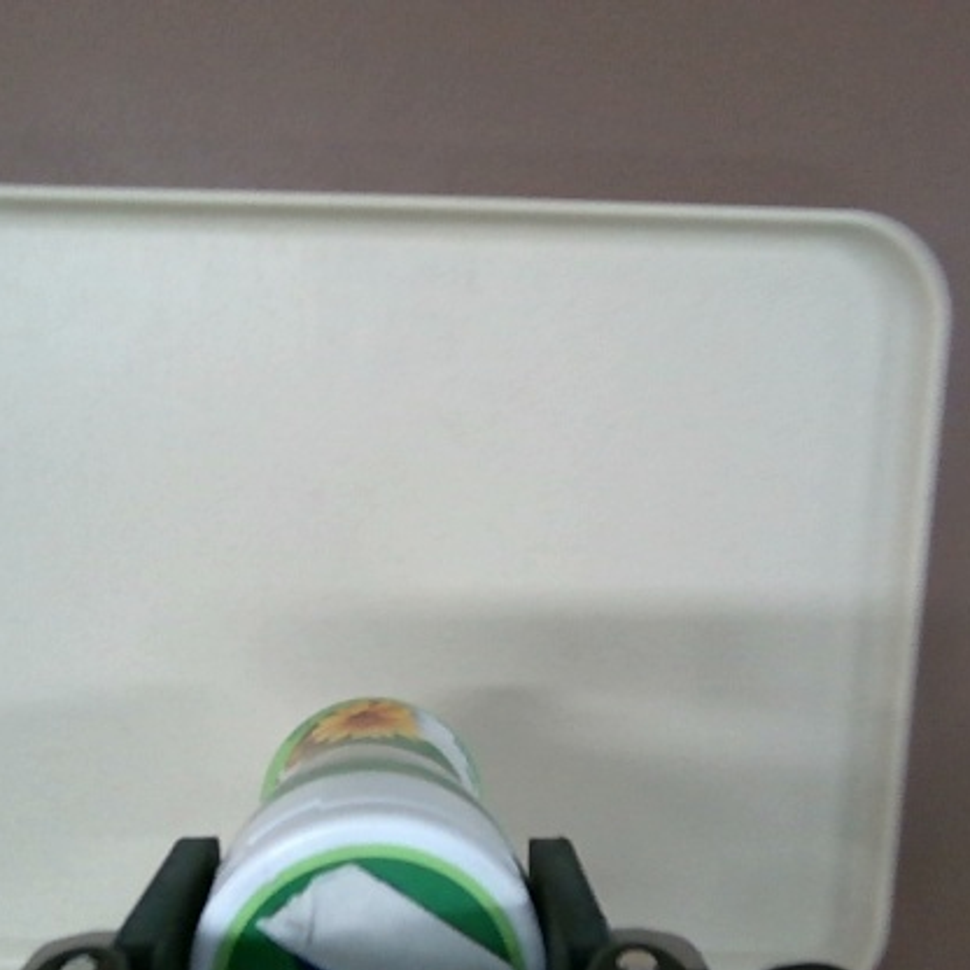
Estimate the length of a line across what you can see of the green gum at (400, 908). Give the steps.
Real size ~ 4.7 cm
Endpoints: (204, 908), (532, 908)
Apparent size = 532 - 204 = 328 px
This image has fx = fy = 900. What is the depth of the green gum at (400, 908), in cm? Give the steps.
Depth = focal length * real size / apparent size = 900 * 4.7 / 328 = 12.9 cm
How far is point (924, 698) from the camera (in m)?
0.309
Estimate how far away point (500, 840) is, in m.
0.142
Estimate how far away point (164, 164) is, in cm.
28.0
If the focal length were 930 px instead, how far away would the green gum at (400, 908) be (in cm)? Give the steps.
Depth = focal length * real size / apparent size = 930 * 4.7 / 328 = 13.3 cm
